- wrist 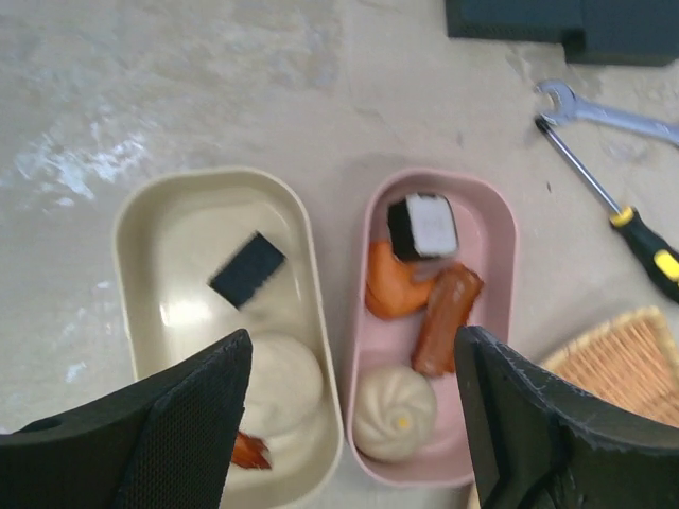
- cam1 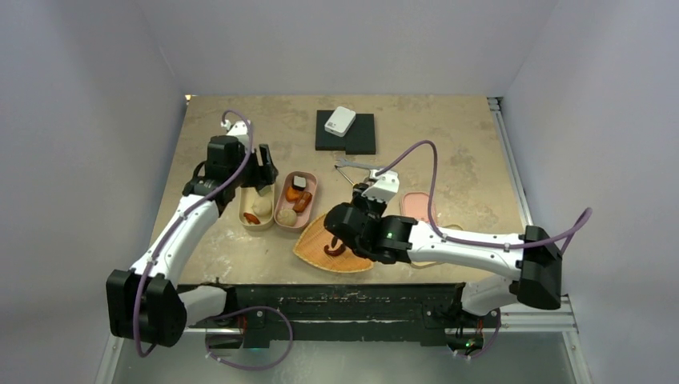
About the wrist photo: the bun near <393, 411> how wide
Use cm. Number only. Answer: 5.0
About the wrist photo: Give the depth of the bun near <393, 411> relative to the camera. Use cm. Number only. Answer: 26.6
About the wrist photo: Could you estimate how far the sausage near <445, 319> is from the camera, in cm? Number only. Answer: 29.4
